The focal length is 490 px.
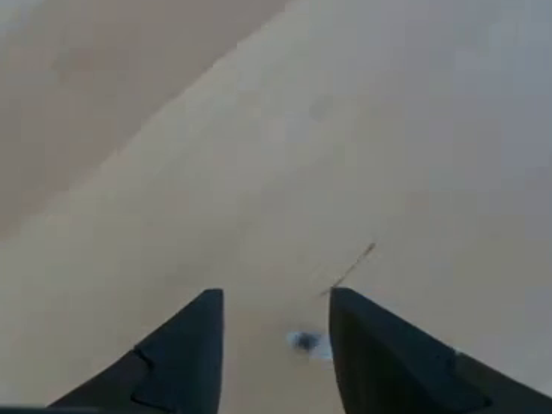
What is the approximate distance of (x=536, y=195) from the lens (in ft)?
0.545

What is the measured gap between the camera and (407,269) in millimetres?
152

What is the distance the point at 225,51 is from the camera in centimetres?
14.8

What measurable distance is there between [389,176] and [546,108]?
0.201 feet

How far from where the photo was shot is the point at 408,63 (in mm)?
162

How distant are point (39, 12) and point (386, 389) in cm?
13.5

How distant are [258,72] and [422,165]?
58mm

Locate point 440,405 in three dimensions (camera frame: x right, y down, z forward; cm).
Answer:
(2.1, 2.5, 6.3)

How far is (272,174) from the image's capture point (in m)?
0.146

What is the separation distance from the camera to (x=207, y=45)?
0.481ft

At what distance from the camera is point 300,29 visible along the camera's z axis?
155 millimetres

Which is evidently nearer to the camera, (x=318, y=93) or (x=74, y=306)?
(x=74, y=306)

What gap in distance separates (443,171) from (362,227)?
0.033 m

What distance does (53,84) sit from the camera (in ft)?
0.439

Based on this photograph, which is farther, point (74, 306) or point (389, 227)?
point (389, 227)

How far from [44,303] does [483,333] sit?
130 mm

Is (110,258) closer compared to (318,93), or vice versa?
(110,258)

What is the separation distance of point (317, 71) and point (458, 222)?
2.53 inches

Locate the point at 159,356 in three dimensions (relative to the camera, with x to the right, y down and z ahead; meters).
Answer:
(-0.017, 0.022, 0.070)

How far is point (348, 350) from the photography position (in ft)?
0.300

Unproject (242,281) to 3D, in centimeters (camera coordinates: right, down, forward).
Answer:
(-1.0, 2.1, 13.9)
